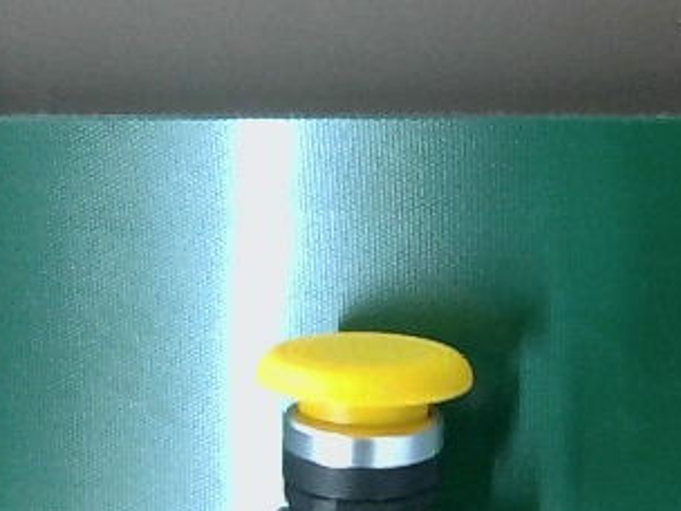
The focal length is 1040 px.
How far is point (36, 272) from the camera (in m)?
0.220
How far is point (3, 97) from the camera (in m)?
0.297
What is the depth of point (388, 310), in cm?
20.6
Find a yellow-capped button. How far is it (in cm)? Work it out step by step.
Location: (355, 379)
Edges: (260, 382), (471, 382)
Span in pixels = 471 - 260 = 211 px
Physical span ≈ 3.8 cm
Depth = focal length · physical span / span in pixels = 1040 · 3.8 / 211 = 18.7 cm
